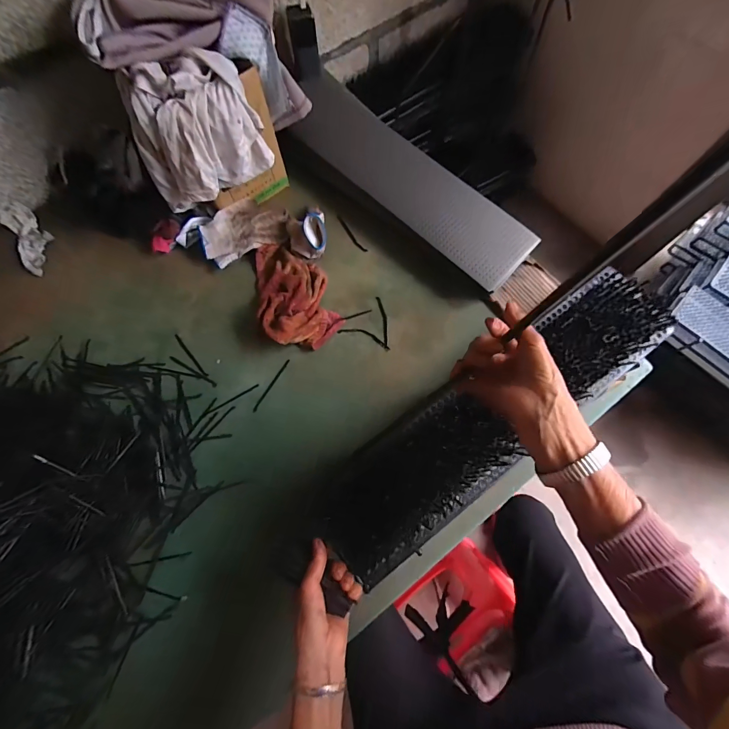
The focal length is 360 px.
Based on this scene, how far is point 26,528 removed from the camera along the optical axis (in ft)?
1.777

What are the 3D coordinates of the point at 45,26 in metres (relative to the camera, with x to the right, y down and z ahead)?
(-0.511, -0.542, 0.577)

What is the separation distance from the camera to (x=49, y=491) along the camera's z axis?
55.7 centimetres

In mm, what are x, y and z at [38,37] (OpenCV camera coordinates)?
(-526, -527, 580)

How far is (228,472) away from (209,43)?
651 millimetres

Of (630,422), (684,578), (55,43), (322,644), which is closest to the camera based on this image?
(684,578)

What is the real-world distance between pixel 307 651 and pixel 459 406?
0.328m

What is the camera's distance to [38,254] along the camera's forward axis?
710 millimetres

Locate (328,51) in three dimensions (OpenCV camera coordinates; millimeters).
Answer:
(-91, -795, 912)

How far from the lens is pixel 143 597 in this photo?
0.549 meters

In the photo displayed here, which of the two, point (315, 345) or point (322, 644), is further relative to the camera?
point (315, 345)

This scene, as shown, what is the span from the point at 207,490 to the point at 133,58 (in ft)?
2.074

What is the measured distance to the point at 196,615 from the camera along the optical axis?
0.543m

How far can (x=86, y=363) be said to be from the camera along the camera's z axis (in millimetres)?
648

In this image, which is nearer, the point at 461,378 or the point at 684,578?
the point at 684,578

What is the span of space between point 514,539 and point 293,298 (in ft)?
1.948

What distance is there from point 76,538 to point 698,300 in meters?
1.468

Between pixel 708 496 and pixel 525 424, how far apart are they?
1.327 m

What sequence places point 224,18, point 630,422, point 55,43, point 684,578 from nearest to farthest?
1. point 684,578
2. point 224,18
3. point 55,43
4. point 630,422

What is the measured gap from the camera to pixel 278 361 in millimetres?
655

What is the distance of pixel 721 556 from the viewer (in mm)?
1062

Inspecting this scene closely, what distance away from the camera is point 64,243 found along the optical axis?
0.727m

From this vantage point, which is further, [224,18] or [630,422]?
[630,422]
